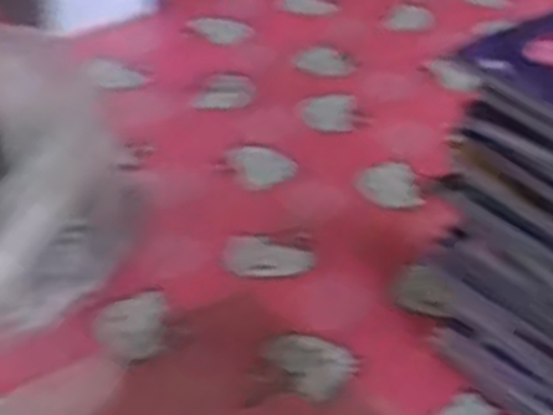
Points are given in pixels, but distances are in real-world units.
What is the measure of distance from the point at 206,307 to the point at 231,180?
0.198 m

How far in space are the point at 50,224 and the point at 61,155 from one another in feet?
0.218

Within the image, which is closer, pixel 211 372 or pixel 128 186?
pixel 211 372

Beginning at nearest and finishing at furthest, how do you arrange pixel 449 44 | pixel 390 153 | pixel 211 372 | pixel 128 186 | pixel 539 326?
pixel 539 326
pixel 211 372
pixel 128 186
pixel 390 153
pixel 449 44

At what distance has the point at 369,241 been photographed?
0.950 metres

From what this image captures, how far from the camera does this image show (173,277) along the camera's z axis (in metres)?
0.900

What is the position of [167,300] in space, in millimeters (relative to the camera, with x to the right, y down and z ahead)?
(-95, 81, 885)

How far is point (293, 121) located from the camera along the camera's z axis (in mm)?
1145

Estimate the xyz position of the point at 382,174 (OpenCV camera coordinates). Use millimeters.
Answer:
(111, -35, 1039)

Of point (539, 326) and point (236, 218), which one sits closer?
point (539, 326)

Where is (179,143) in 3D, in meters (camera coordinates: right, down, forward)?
(-0.103, -0.069, 1.080)

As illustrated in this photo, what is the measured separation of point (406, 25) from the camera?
1.397 meters

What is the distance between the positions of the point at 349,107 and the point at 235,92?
0.136m

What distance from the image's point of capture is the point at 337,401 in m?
0.809

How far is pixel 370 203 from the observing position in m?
1.013

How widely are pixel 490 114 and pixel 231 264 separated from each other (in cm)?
35.2

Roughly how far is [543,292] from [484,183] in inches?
3.45

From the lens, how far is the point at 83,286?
0.857 meters

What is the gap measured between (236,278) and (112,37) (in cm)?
54.8

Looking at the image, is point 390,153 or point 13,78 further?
point 390,153

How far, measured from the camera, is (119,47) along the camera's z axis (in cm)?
133.2

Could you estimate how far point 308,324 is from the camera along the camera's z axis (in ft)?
2.827

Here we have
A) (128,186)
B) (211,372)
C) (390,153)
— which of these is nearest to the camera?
(211,372)
